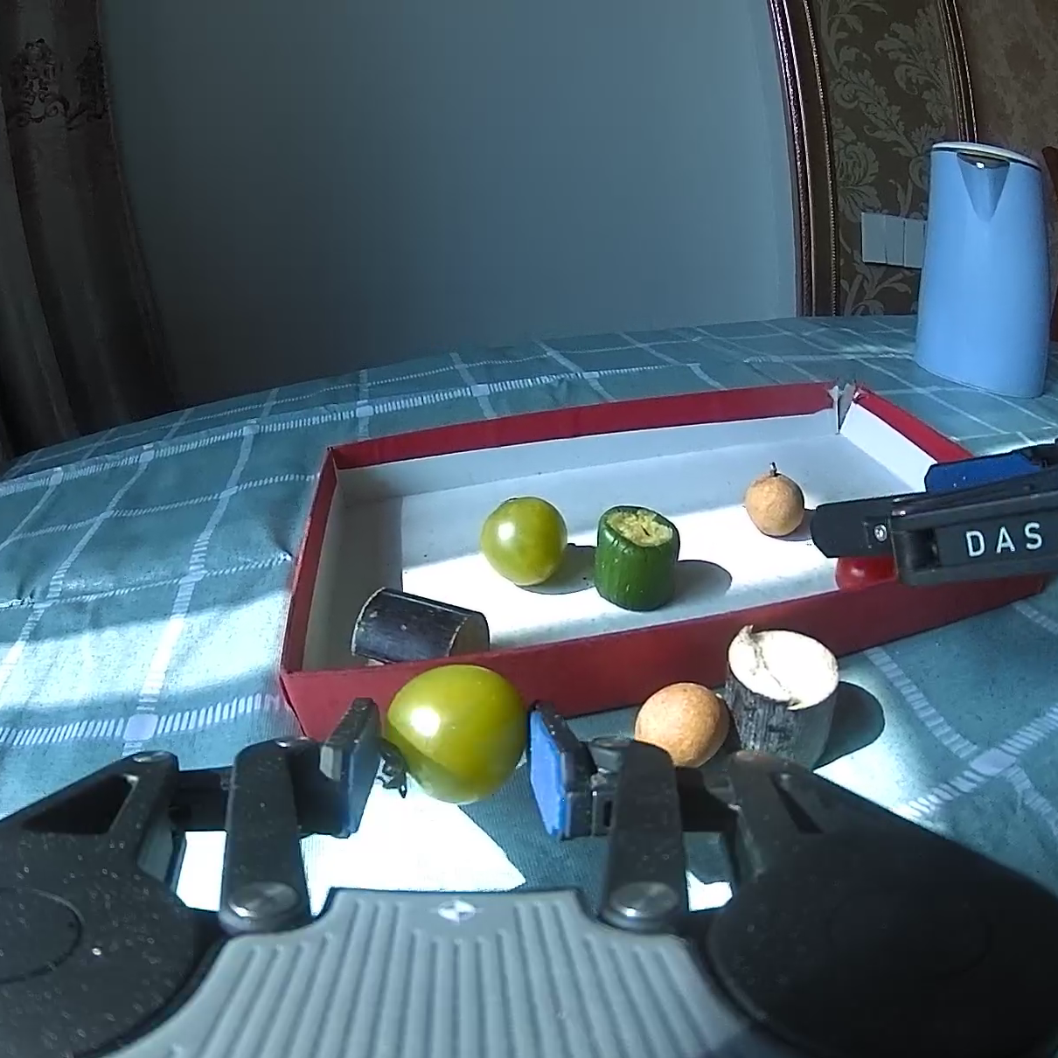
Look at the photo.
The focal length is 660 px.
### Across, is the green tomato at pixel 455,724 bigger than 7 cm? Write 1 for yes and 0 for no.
0

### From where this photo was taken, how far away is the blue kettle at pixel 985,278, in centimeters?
Relative to the camera, the blue kettle at pixel 985,278 sits at a depth of 39.3 cm.

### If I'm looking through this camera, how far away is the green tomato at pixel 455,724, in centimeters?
In this image, the depth of the green tomato at pixel 455,724 is roughly 13.9 cm.

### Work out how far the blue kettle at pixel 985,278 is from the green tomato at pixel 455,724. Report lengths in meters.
As the crow flies, the blue kettle at pixel 985,278 to the green tomato at pixel 455,724 is 0.601 m.

